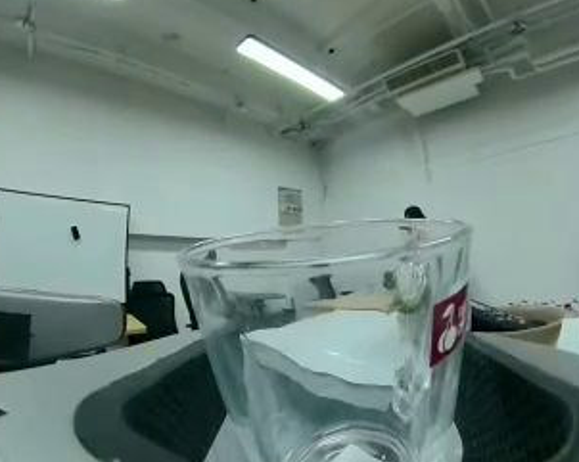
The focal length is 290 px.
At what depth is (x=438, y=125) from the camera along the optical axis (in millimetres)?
3105

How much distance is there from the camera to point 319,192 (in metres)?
4.620

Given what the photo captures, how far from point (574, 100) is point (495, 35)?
3.538 ft

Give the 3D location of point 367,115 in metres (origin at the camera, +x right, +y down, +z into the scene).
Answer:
(1.107, -1.684, 3.916)

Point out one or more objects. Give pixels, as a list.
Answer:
- glass cup (328, 324)

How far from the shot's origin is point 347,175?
166.45 inches

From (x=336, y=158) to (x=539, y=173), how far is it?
9.524ft

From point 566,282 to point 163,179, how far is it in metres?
4.277

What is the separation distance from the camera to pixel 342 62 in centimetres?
308.1

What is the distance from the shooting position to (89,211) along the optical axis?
2.416 m

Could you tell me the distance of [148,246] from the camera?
3006mm

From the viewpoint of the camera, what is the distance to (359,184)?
405.7cm

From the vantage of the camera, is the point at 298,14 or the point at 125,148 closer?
the point at 298,14

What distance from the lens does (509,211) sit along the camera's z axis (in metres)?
2.483

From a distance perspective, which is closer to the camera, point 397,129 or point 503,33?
point 503,33

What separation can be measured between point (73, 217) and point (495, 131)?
13.993 feet

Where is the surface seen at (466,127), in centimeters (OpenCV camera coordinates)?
(203.9, -118.8, 282.1)

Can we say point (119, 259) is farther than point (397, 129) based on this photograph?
No
